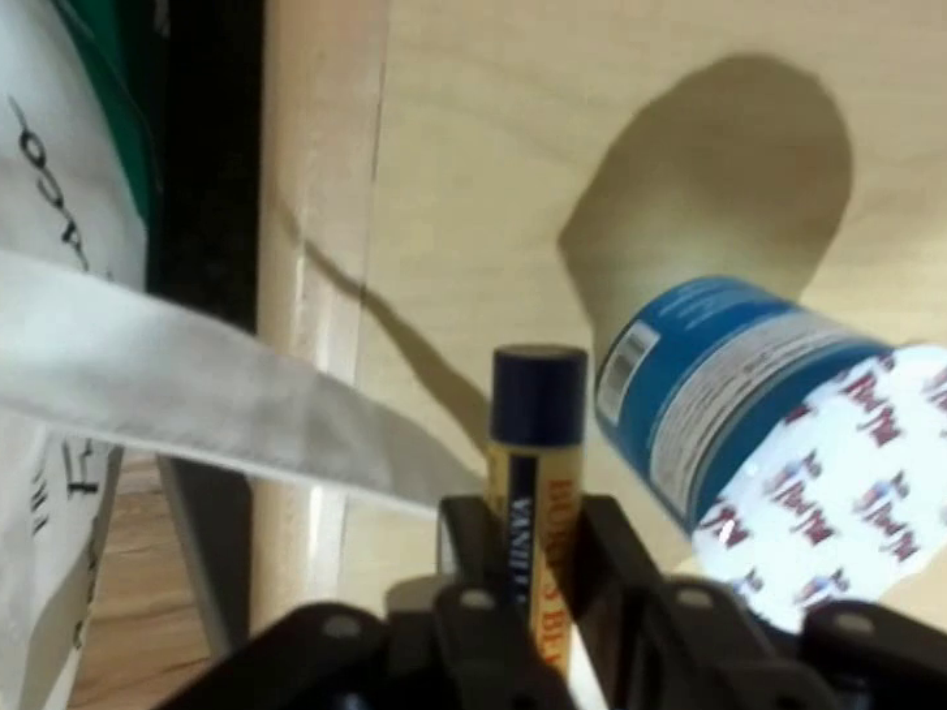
estimated width of the dark blue cap (metres) = 0.015
